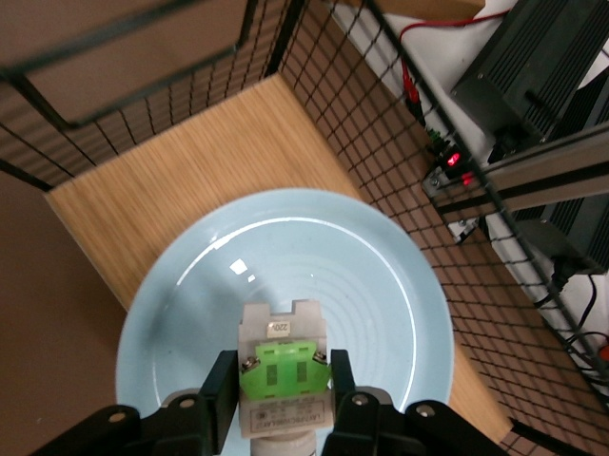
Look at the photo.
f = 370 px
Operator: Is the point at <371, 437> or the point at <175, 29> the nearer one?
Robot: From the camera's viewpoint, the closer of the point at <371, 437> and the point at <175, 29> is the point at <371, 437>.
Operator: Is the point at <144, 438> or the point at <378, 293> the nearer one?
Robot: From the camera's viewpoint, the closer of the point at <144, 438> and the point at <378, 293> is the point at <144, 438>.
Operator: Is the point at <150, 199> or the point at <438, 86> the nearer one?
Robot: From the camera's viewpoint, the closer of the point at <150, 199> and the point at <438, 86> is the point at <150, 199>.
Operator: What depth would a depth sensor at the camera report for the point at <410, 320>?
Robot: The picture puts the point at <410, 320> at a depth of 9.2 inches.
